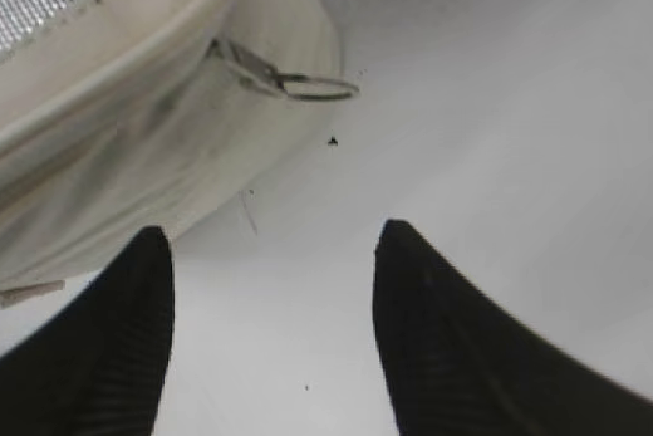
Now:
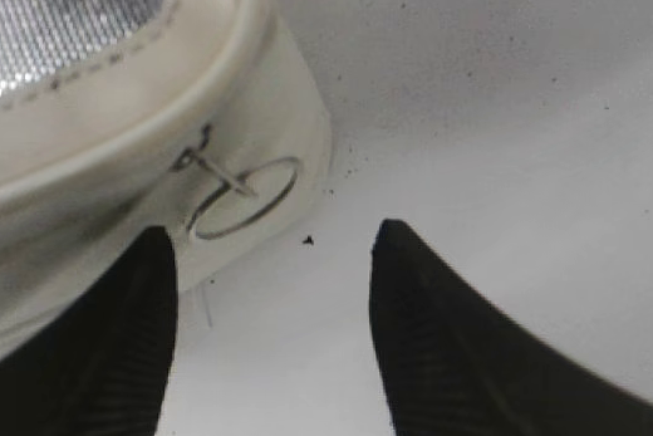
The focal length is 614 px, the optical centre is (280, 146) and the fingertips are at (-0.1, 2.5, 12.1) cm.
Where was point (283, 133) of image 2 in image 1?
[296, 38]
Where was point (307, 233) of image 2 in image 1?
[330, 134]
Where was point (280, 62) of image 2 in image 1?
out of view
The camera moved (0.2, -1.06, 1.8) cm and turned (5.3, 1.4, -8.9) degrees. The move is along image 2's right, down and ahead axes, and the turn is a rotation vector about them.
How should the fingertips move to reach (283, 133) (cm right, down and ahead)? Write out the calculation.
Same point in image 1: (296, 38)
Lens distortion: small
Without the rotation = (296, 38) rotated by (-5.3, -1.4, 8.9) degrees = (293, 98)
Shift in y = 98 - 133 = -35 px
Pixels from centre = 98 - 146 = -48 px
Depth = (focal length × move down - pixels from centre × move ahead) / shift = (614 × (-1.06) - (-48) × 1.8) / (-35) = (-650.84 - (-86.4)) / (-35) = -564.44 / (-35) = 16.1 cm
Right of the camera = (x - centre x) × depth / focal length = (283 - 280) × 16.1 / 614 = 0.1 cm
Down from the camera = (y - centre y) × depth / focal length = (133 - 146) × 16.1 / 614 = -0.3 cm
Offset = (right, down, depth) - fingertips = (0.1, -0.3, 16.1) - (-0.1, 2.5, 12.1) = (0.2, -2.8, 4.0) cm
Would closing now pinch that exact spot? no
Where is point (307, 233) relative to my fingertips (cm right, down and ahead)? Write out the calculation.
Same point in image 1: (330, 134)
Lens distortion: small
Without the rotation = (330, 134) rotated by (-5.3, -1.4, 8.9) degrees = (312, 197)
Shift in y = 197 - 233 = -36 px
Pixels from centre = 197 - 146 = 51 px
Depth = (focal length × move down - pixels from centre × move ahead) / shift = (614 × (-1.06) - 51 × 1.8) / (-36) = (-650.84 - 91.8) / (-36) = -742.64 / (-36) = 20.6 cm
Right of the camera = (x - centre x) × depth / focal length = (307 - 280) × 20.6 / 614 = 0.9 cm
Down from the camera = (y - centre y) × depth / focal length = (233 - 146) × 20.6 / 614 = 2.9 cm
Offset = (right, down, depth) - fingertips = (0.9, 2.9, 20.6) - (-0.1, 2.5, 12.1) = (1.0, 0.4, 8.5) cm
Would closing now pinch that exact spot? no
